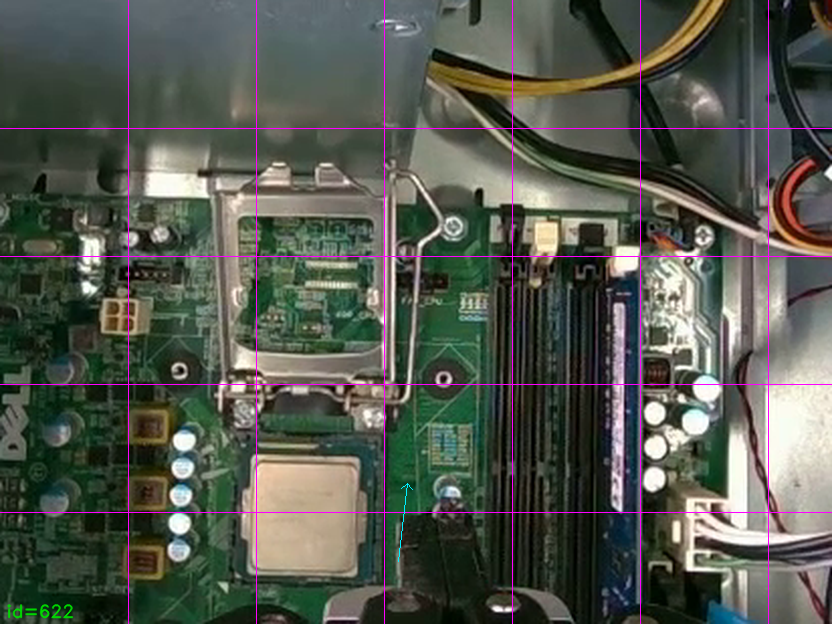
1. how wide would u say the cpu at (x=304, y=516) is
Maybe 3.2 cm.
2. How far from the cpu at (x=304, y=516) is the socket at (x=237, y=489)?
About 2.0 cm apart.
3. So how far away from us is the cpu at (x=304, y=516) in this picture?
22.0 cm from the camera.
